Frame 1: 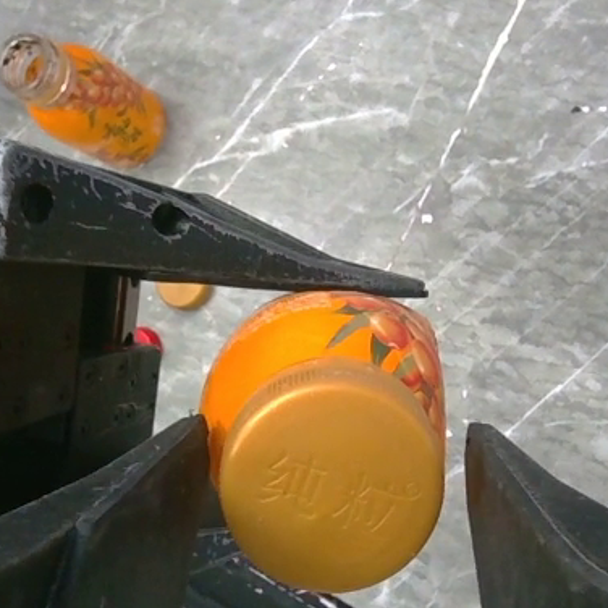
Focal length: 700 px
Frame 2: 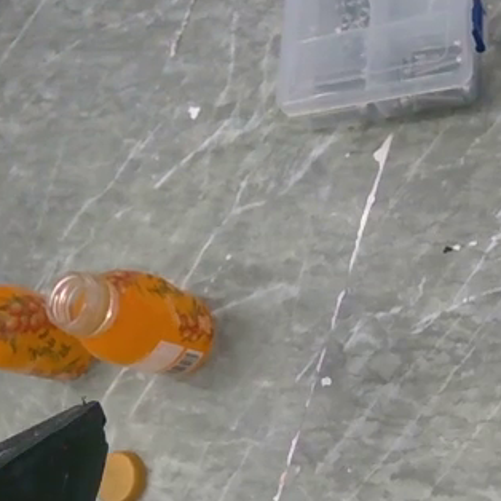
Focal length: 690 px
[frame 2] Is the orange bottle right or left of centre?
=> left
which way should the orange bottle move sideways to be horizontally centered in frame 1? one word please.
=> right
